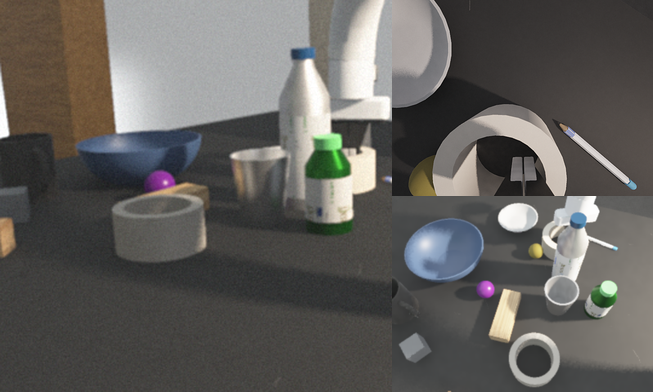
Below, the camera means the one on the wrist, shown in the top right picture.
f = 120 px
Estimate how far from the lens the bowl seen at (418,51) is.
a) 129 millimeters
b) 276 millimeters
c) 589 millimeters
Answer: a
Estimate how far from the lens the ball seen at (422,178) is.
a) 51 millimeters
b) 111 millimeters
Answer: b
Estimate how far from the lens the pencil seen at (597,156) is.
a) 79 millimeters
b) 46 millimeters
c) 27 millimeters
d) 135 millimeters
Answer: d
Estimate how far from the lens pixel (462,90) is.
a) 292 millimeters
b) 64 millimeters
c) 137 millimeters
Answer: c
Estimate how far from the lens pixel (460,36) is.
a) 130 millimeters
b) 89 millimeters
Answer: a
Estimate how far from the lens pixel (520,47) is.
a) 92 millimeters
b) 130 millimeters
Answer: b
